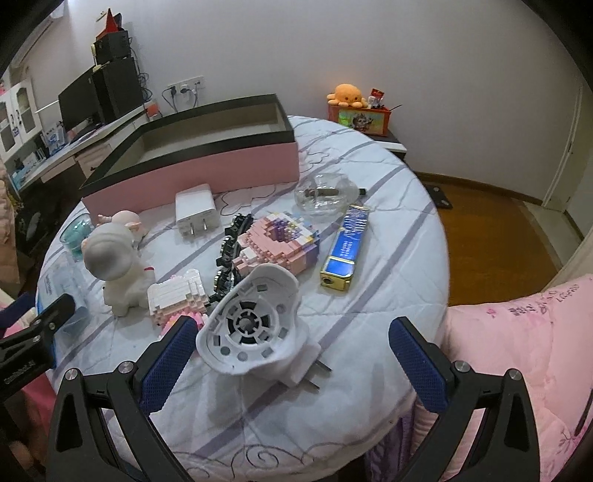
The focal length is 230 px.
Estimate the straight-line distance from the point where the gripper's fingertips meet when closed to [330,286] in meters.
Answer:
0.038

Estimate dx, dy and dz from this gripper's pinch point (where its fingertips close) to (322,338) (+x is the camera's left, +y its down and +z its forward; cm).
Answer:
(-1.7, 1.4, 0.2)

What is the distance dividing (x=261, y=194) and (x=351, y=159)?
129 millimetres

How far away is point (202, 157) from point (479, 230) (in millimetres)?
1672

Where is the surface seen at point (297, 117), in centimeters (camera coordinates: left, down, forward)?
(-1.0, -26.9, 39.4)

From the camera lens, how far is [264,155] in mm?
213

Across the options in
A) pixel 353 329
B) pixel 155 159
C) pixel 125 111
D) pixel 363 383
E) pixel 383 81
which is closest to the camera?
pixel 363 383

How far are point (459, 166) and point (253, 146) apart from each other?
188.4cm

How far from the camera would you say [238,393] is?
111 millimetres

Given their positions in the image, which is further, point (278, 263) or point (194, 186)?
point (194, 186)

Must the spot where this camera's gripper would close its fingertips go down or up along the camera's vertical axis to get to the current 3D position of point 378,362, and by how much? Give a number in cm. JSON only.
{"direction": "down", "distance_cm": 2.8}

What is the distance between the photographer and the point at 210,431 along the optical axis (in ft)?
0.311

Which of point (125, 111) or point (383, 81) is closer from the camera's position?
point (125, 111)

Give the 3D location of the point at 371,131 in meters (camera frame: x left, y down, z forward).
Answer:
(-0.432, -0.669, 1.069)

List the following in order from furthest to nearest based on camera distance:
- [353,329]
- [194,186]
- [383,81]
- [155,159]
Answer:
[383,81], [194,186], [155,159], [353,329]

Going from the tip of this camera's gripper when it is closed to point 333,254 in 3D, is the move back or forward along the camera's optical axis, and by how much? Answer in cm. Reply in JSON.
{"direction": "forward", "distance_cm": 2.8}

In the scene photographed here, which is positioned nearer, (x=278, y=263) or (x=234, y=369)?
(x=234, y=369)

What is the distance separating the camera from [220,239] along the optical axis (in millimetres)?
191

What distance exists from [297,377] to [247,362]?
0.092 ft

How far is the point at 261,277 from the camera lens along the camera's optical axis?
10.8cm

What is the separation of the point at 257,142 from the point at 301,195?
7.1 cm

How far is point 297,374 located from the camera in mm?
103

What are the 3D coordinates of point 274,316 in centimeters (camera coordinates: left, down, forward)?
(0.9, 3.1, 10.9)

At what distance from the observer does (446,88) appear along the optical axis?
36.39 inches

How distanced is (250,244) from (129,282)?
9.7 cm

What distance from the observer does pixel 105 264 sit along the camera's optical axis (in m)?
0.121

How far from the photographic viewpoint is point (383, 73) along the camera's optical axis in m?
0.947
